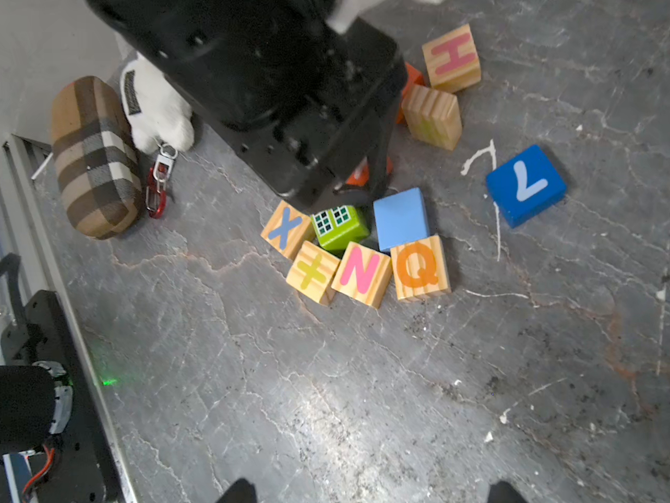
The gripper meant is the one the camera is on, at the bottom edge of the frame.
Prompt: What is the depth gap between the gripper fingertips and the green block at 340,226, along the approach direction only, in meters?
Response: 0.147 m

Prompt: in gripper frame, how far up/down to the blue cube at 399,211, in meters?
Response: Up 0.037 m

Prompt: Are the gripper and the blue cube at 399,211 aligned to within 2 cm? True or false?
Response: False

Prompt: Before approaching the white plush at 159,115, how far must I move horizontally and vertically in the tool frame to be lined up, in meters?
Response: Left 0.174 m / up 0.082 m

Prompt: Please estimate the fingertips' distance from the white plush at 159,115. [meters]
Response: 0.311 m

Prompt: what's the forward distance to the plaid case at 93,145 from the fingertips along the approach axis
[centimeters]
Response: 25.0 cm

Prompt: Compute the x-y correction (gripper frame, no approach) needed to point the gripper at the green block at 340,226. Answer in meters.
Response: Left 0.024 m / up 0.027 m

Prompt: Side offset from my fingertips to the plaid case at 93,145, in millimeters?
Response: Left 239 mm

